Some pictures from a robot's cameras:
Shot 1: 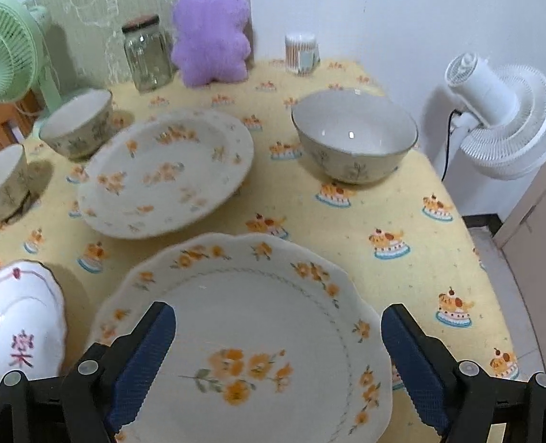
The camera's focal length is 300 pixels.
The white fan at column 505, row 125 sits 44 cm from the camera.
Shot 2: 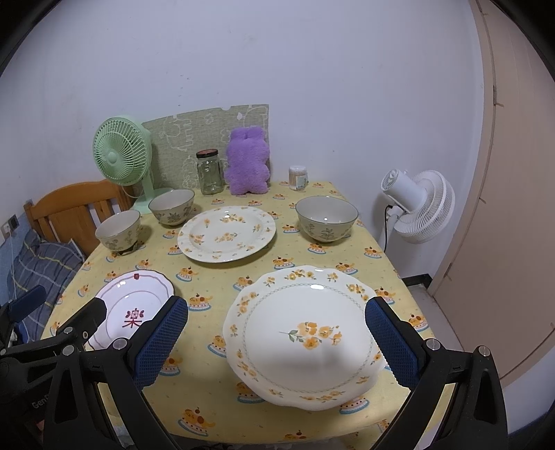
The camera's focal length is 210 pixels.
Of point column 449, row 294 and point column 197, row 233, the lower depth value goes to point column 197, row 233.
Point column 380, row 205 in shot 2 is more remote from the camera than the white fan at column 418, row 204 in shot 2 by 23 cm.
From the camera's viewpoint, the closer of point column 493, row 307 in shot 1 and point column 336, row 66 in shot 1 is point column 493, row 307 in shot 1.
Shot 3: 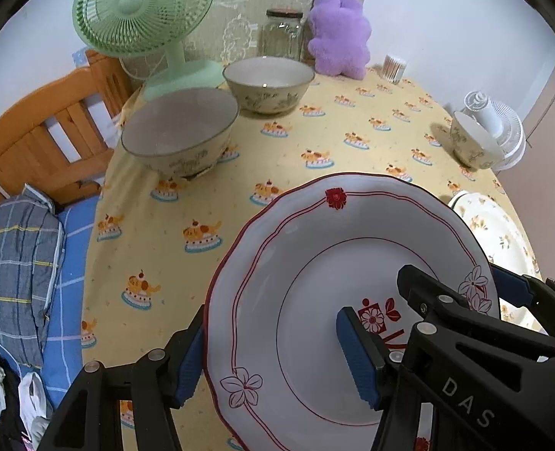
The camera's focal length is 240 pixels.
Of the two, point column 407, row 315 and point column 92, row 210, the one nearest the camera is point column 407, row 315.
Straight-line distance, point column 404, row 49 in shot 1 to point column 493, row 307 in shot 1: 58 cm.
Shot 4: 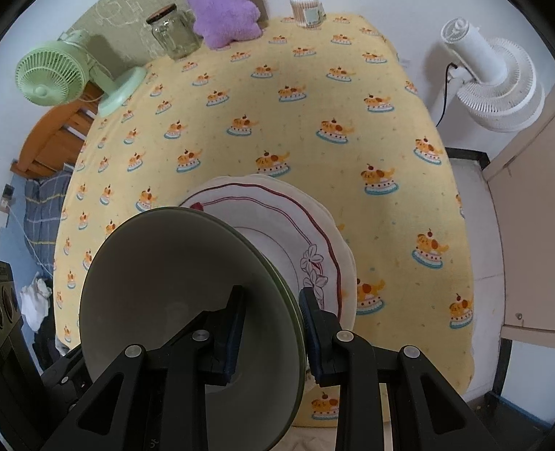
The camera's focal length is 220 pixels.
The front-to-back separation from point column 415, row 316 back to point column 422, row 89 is 35 cm.
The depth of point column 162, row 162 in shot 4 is 28 cm.
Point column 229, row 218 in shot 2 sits 50 cm from the camera.
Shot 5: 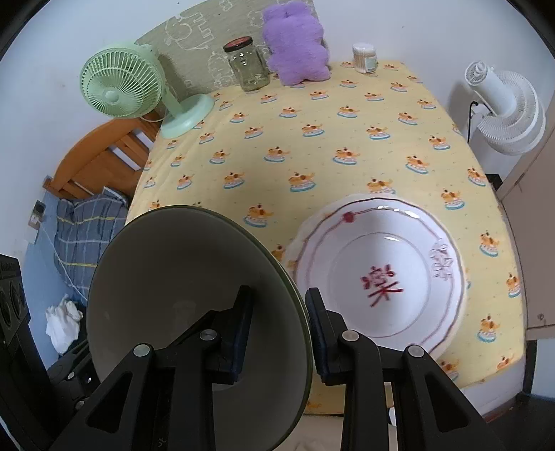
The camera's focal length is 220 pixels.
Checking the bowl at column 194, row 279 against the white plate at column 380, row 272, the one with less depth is the bowl.
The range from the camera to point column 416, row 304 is 19 cm.
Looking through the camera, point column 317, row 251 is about 23 cm away.
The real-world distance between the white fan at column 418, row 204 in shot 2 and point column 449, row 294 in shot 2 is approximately 81 cm.
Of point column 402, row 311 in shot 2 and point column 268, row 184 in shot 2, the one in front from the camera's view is point column 402, row 311 in shot 2.
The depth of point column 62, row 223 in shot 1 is 30 cm.
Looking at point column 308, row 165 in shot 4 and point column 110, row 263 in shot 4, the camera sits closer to point column 110, row 263 in shot 4.
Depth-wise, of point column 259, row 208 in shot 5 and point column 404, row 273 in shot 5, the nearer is point column 404, row 273 in shot 5.
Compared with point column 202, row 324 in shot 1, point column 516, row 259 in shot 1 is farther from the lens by 74 cm.
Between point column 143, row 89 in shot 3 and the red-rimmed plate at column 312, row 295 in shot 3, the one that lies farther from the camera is point column 143, row 89 in shot 3.
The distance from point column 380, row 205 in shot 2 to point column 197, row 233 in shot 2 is 75 cm.
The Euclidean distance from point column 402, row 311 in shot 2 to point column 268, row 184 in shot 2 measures 59 cm.
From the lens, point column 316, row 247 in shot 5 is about 23 cm away.
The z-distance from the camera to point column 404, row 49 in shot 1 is 54 cm.
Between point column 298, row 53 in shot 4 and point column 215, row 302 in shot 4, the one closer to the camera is point column 215, row 302 in shot 4.
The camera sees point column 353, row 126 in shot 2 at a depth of 66 cm.
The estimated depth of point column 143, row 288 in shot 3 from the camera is 19 cm.
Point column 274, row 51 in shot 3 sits 39 cm from the camera.
